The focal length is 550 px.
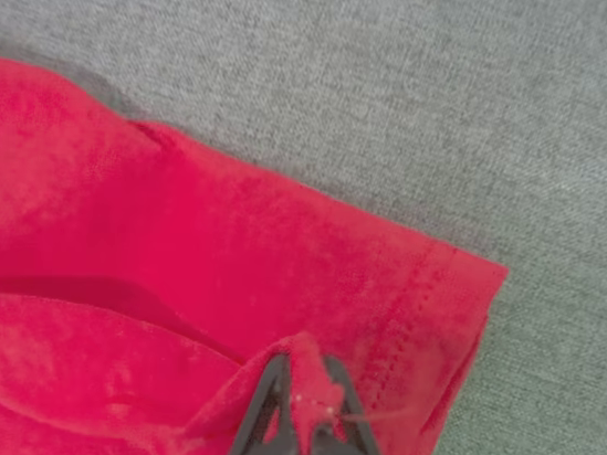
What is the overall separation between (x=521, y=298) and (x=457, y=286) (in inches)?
0.73

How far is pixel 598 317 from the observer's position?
4.95 inches

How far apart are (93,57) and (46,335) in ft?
0.230

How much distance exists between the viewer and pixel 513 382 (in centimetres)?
12.7

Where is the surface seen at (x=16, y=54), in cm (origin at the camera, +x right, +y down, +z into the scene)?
(-7.4, -4.5, 14.2)

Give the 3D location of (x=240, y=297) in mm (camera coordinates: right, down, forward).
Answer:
(-15, 17, 128)

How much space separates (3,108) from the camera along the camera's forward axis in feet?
0.431

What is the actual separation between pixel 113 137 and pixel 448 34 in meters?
0.083

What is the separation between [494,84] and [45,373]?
0.127 m

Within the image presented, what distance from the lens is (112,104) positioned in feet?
0.456

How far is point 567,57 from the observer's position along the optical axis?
0.131 meters

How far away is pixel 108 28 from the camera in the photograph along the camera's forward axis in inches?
5.53

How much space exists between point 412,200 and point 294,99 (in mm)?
38

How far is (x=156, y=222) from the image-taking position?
0.441 feet

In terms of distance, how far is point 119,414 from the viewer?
0.417 feet

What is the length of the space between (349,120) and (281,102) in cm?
1.7

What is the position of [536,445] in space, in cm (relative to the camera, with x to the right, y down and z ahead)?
(5.6, 5.2, 12.6)

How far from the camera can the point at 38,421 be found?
0.132m
